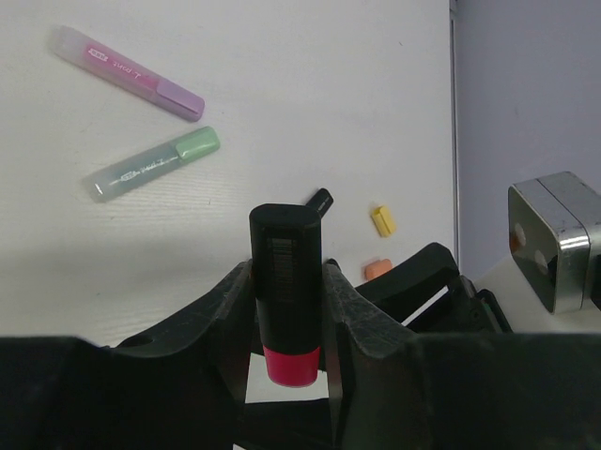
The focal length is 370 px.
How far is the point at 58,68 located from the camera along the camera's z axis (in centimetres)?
27.4

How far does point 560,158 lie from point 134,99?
600 mm

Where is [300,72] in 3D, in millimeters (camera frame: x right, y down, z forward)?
(-4, -181, 420)

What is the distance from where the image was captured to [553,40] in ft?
1.863

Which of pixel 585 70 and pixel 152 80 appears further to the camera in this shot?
pixel 585 70

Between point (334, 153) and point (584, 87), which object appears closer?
point (334, 153)

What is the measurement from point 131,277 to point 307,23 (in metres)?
0.339

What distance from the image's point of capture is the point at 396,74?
53.3 centimetres

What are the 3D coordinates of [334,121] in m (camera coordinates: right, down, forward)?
(0.039, -0.134, 0.453)

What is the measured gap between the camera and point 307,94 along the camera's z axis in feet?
1.396

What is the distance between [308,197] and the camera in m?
0.427

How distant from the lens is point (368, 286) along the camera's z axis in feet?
0.618

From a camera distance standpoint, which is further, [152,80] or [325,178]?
[325,178]

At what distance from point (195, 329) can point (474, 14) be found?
787mm

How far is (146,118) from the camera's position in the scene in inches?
12.34

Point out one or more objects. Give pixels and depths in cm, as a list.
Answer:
- red-capped black plastic pen [285,262]: 12.6 cm
- stubby black-barrelled highlighter pen [285,234]: 12.1 cm

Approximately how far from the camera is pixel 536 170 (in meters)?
0.592

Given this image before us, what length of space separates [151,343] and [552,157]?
67.1cm
